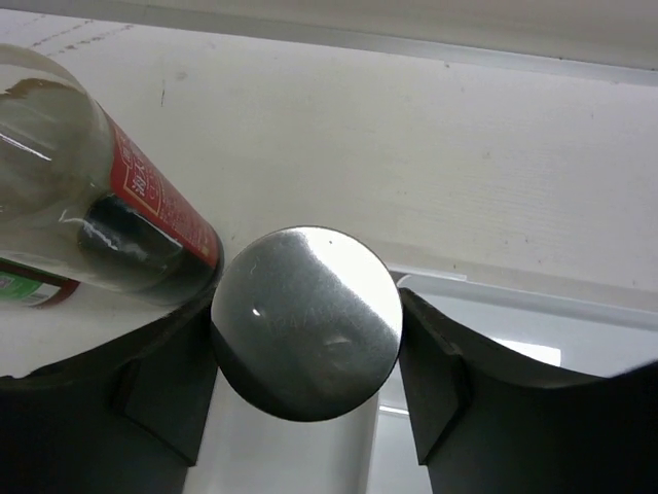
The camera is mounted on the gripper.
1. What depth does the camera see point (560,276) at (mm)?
roughly 274 mm
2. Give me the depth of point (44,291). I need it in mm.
roughly 252 mm
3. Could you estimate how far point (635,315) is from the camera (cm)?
roughly 26.1 cm
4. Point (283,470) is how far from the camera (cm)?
roughly 24.5 cm
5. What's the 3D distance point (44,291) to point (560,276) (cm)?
roughly 34.1 cm
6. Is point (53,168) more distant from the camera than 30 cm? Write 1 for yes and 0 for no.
0
